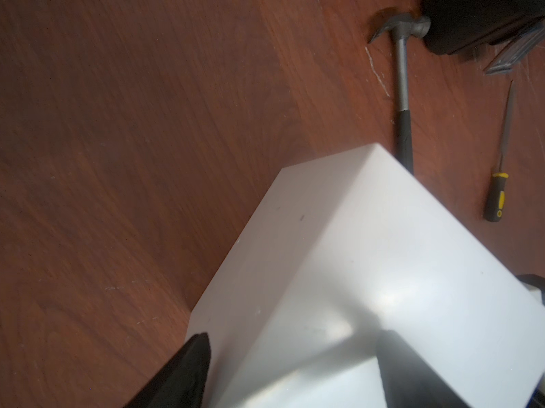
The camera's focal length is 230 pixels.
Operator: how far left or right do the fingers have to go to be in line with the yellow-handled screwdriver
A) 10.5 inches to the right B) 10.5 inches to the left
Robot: A
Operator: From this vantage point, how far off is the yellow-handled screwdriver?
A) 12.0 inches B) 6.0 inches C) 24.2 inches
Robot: A
